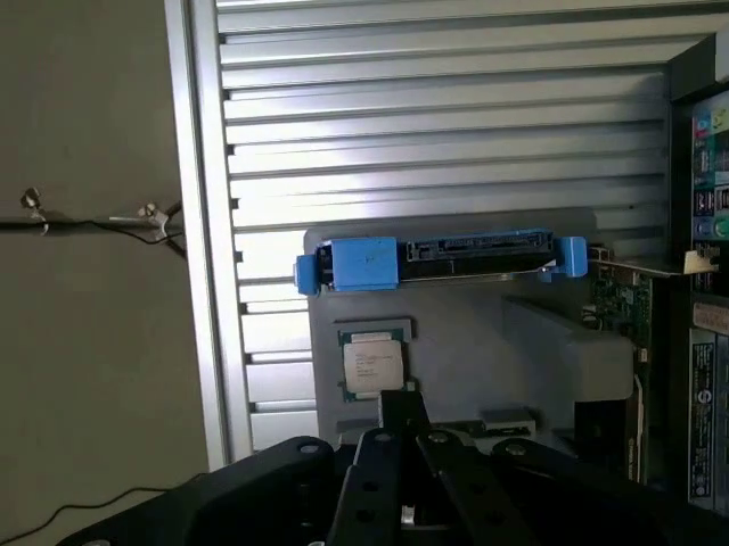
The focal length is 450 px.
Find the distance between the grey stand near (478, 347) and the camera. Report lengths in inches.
about 13.1 in
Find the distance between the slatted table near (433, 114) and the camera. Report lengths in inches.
about 12.8 in
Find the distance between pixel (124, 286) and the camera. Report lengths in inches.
about 46.0 in
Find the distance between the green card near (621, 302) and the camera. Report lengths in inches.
about 10.8 in
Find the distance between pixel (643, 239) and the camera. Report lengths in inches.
about 13.1 in
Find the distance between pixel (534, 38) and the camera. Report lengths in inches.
about 12.5 in
